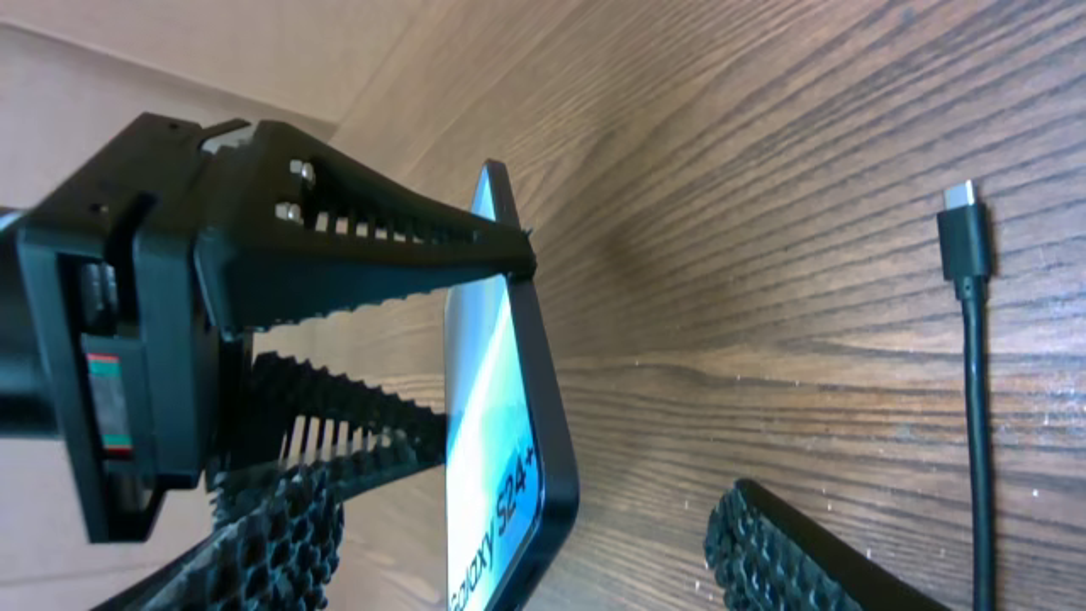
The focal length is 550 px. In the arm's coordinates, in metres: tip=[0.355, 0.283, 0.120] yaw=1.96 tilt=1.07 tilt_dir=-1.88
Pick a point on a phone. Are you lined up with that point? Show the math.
Phone: at (511, 464)
Going straight down, the gripper lands at: (553, 503)
Gap right in the picture ≈ -0.020 m
Gap up in the picture ≈ 0.004 m
Picture right, in the arm's axes = (cos(yaw), sin(yaw)) = (cos(1.96), sin(1.96)) = (-0.379, 0.925)
Picture up, in the arm's axes = (-sin(yaw), cos(yaw)) = (-0.925, -0.379)
Move = gap right × picture right + gap up × picture up = -0.020 × (-0.379, 0.925) + 0.004 × (-0.925, -0.379) = (0.004, -0.020) m
Goal = tip + move = (0.355, 0.283) + (0.004, -0.020) = (0.359, 0.263) m
Distance to move = √(0.004² + (-0.020)²) = 0.02040 m
Lined up (within 0.02 m)? 0.02040 ≥ 0.02, so no
